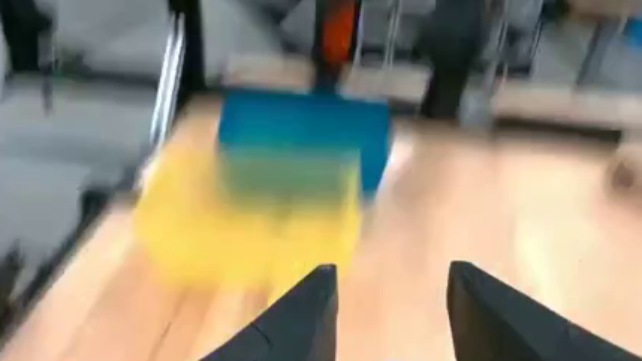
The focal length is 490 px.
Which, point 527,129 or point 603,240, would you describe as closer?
point 603,240

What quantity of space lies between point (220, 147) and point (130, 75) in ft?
0.990

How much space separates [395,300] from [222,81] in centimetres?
44.6

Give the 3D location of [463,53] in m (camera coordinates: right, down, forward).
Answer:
(0.185, -0.165, 0.627)

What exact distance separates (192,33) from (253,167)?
0.260m

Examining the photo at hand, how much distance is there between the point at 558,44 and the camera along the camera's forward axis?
3319mm

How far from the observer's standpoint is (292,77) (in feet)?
2.450

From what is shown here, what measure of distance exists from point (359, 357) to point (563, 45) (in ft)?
11.554

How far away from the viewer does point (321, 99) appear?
0.587 meters

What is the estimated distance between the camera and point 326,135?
0.593m

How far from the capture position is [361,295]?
1.362 feet

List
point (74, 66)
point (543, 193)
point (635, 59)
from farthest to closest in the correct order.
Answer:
point (635, 59) → point (74, 66) → point (543, 193)

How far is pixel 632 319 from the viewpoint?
1.334ft

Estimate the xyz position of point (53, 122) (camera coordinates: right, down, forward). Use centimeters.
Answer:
(-122.9, -26.6, 228.1)

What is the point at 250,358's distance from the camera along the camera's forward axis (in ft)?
0.207

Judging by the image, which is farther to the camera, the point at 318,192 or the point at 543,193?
the point at 543,193

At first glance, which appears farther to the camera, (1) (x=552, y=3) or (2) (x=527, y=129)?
(1) (x=552, y=3)

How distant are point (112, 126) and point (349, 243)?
2156 millimetres

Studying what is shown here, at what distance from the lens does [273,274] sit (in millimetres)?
411

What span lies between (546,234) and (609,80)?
3.102 metres

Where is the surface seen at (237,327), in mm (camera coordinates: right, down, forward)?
(-66, 116, 380)

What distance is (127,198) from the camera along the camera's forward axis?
504 millimetres

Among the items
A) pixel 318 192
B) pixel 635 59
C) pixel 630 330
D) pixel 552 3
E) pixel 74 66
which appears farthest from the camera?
pixel 635 59
